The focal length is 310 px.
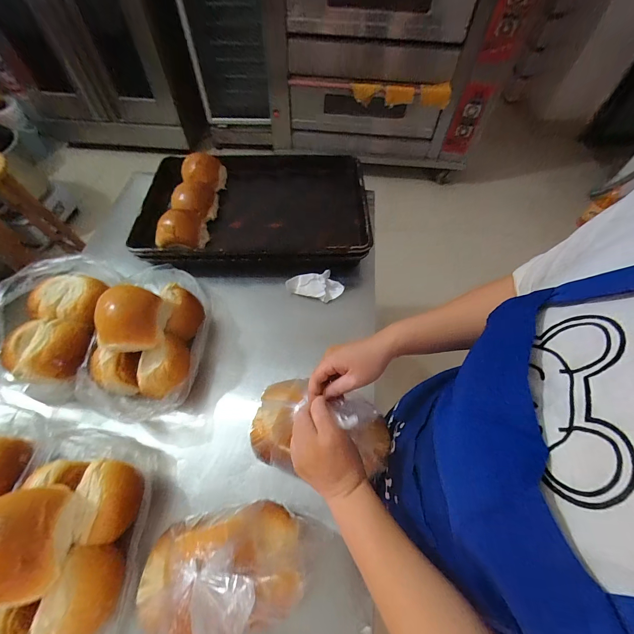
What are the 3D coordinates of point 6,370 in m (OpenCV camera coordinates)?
(-0.608, 0.104, 0.607)

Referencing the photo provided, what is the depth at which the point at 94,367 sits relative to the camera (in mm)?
588

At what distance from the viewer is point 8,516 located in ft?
1.261

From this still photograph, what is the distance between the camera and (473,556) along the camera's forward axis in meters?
0.248

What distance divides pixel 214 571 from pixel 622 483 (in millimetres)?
395

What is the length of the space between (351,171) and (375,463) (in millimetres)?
888

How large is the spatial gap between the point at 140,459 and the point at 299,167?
87.5 centimetres

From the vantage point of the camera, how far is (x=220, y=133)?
232.8 centimetres

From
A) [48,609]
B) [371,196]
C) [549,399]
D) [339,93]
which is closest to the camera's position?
[549,399]

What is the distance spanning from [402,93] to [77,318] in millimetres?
1865

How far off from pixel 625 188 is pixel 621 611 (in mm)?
2481

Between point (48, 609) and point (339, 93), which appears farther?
point (339, 93)

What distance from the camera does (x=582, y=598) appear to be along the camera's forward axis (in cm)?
15.2

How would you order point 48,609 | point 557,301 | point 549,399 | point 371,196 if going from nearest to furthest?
point 549,399, point 557,301, point 48,609, point 371,196

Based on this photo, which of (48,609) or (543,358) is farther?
(48,609)

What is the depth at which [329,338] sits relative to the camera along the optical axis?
0.746 meters

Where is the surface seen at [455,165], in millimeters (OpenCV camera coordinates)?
(941, -1034, 2112)

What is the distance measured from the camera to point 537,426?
199 mm

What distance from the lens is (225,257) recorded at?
0.778 m

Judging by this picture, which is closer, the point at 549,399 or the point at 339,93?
the point at 549,399

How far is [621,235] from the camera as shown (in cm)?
23.3

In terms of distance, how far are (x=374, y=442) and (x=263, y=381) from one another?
0.300 m

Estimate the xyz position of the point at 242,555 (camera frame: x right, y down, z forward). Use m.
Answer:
(-0.090, 0.288, 0.375)
